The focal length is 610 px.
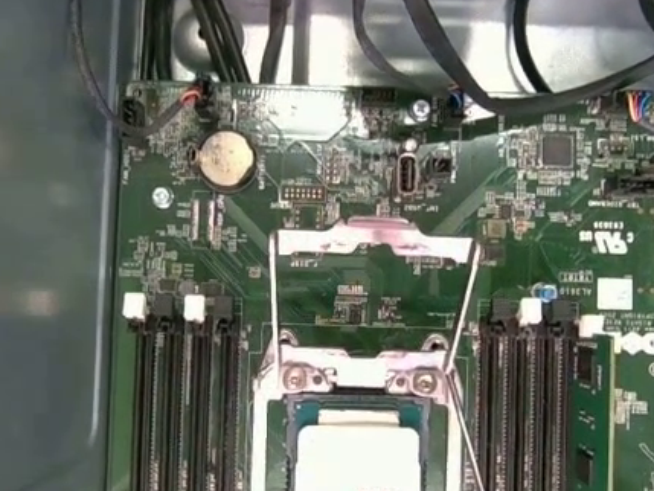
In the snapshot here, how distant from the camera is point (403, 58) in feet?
0.80

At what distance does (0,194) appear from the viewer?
15.1 cm

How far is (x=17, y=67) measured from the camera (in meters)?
0.16

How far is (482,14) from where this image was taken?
24.6cm

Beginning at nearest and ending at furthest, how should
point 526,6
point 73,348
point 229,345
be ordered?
point 73,348 → point 229,345 → point 526,6

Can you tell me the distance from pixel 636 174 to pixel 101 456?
223 mm

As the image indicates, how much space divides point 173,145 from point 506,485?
0.573 feet

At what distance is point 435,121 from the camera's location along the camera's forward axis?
22.8 centimetres

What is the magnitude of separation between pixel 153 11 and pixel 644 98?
188 mm

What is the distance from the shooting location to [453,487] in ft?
0.70

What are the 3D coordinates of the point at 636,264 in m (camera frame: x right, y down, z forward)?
(0.116, 0.007, 0.222)

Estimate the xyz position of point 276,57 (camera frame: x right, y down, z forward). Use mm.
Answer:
(-20, -75, 244)

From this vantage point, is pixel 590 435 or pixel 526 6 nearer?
pixel 590 435

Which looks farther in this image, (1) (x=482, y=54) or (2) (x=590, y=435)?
(1) (x=482, y=54)

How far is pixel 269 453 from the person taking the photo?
8.46 inches

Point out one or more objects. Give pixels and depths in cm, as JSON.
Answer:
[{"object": "cpu", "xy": [355, 478], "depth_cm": 20.7}, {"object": "memory stick", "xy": [587, 467], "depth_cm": 19.6}, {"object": "motherboard socket", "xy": [282, 435], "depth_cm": 21.6}]

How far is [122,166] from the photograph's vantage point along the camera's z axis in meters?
0.23

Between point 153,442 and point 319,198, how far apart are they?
0.11 meters
